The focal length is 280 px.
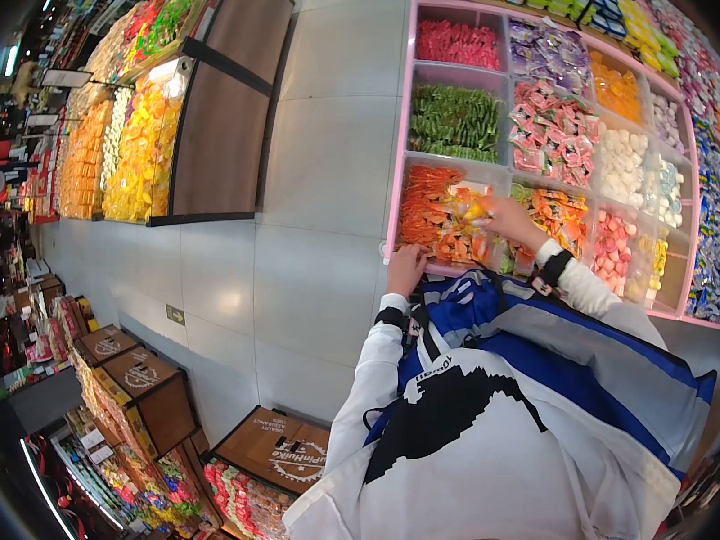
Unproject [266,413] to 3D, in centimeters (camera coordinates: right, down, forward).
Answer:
(-67.4, 103.8, 172.3)

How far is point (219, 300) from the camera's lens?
1.805 metres

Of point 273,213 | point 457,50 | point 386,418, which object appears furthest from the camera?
point 273,213

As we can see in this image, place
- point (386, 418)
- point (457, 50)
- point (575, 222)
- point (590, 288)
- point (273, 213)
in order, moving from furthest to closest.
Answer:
point (273, 213)
point (457, 50)
point (575, 222)
point (590, 288)
point (386, 418)

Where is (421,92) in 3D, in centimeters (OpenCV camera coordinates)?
(16.4, -47.1, 61.2)

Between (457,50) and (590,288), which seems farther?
(457,50)

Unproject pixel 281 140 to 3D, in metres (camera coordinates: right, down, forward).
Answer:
(-0.474, -0.783, 1.491)

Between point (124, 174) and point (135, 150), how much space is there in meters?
0.152

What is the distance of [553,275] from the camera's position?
0.377 meters

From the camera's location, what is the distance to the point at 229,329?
1.812 meters

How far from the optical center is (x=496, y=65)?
1.748 feet

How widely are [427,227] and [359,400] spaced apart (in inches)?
18.39

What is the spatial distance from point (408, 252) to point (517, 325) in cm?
35.7

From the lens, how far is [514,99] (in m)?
0.487

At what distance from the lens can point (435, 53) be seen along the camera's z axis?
577 millimetres

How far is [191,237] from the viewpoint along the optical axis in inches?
71.68

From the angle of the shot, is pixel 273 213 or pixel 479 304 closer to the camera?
pixel 479 304

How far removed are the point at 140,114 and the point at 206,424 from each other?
2697 mm

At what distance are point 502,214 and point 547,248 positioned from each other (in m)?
0.113

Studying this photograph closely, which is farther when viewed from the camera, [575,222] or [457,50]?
[457,50]

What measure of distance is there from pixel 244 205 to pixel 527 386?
1527 mm

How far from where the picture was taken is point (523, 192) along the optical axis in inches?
22.68

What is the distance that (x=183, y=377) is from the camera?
210.7cm
